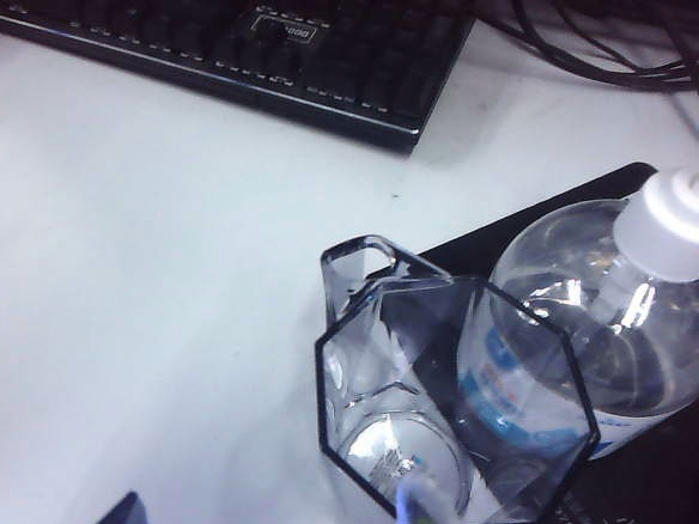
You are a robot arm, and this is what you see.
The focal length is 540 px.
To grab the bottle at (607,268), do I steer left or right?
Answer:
right
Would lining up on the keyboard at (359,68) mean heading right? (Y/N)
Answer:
Y
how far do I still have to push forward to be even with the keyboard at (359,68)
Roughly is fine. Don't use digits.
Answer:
twenty-eight centimetres
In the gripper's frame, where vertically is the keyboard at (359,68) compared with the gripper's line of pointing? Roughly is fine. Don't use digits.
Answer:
two centimetres up
